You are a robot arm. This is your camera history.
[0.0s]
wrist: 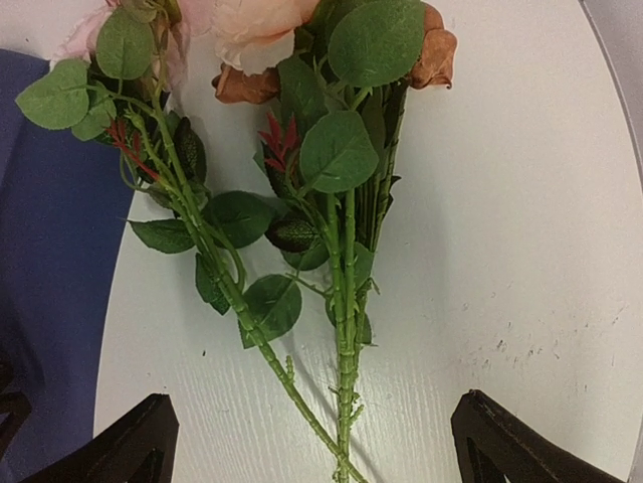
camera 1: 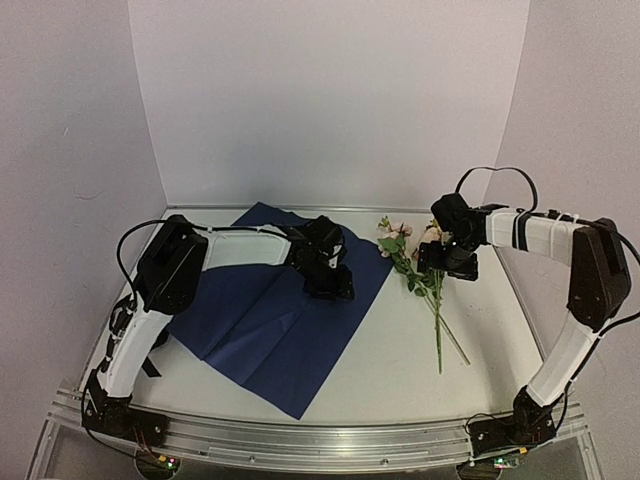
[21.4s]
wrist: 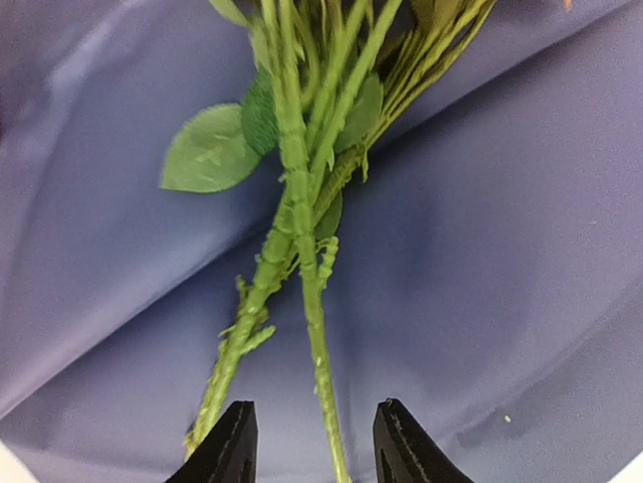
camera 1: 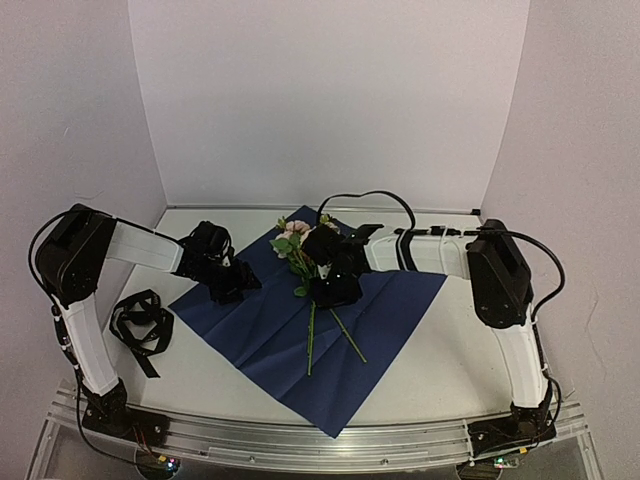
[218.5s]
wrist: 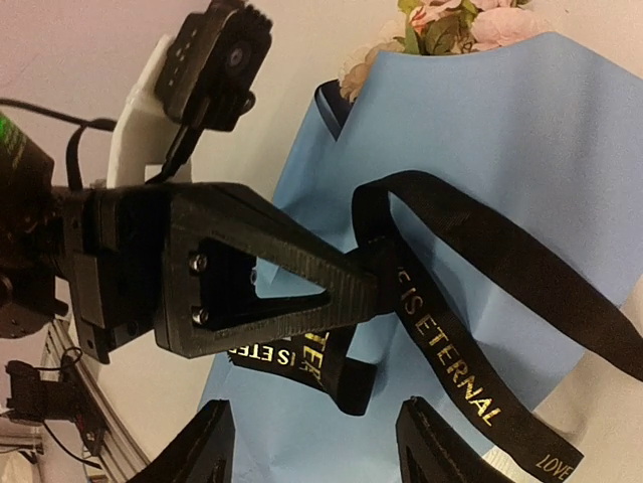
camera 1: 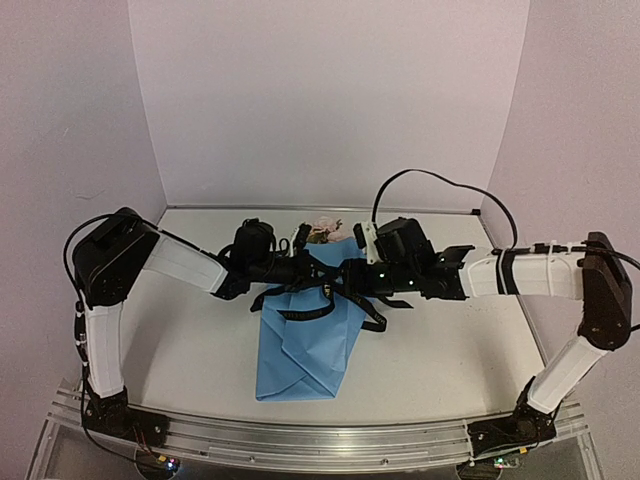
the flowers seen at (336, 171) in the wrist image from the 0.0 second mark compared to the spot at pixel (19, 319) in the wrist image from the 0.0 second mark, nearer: flowers seen at (336, 171) in the wrist image from the 0.0 second mark
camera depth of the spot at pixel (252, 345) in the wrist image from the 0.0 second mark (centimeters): 18
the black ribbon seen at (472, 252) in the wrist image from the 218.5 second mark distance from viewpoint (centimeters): 14
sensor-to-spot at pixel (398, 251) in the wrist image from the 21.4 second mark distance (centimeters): 12
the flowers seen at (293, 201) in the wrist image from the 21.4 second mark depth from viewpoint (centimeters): 11
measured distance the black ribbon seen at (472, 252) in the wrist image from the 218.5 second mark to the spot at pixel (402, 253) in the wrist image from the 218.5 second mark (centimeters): 4
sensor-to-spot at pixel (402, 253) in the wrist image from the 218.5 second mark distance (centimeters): 17
